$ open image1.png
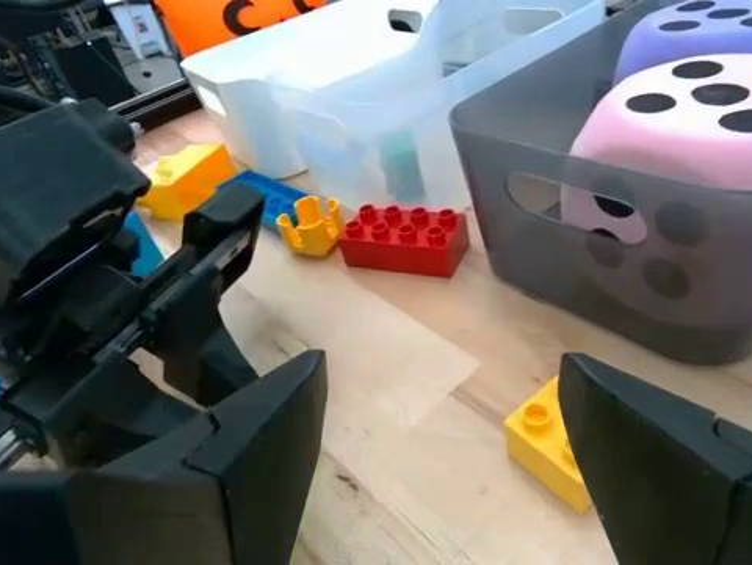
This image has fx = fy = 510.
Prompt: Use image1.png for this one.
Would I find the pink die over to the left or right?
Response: right

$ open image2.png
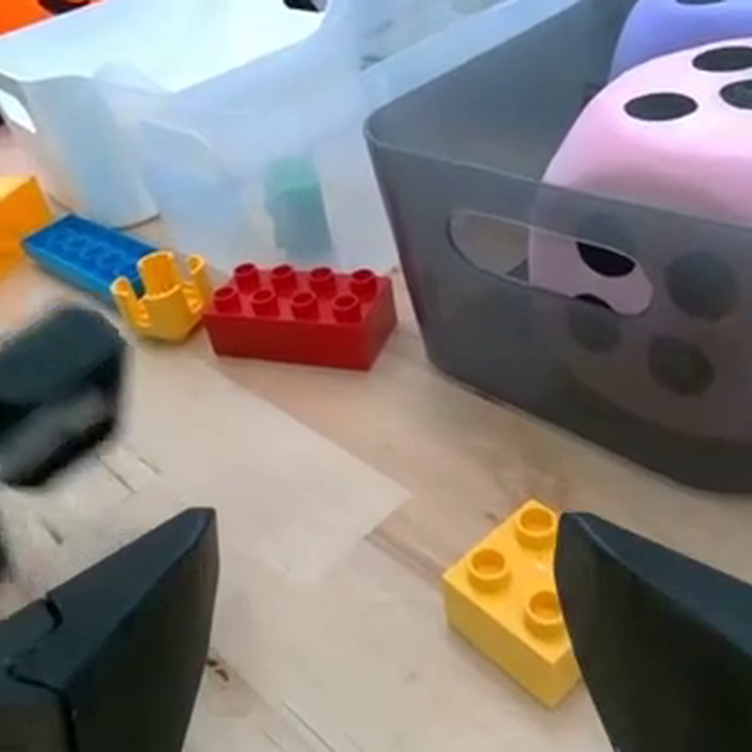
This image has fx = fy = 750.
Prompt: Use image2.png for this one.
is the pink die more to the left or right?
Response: right

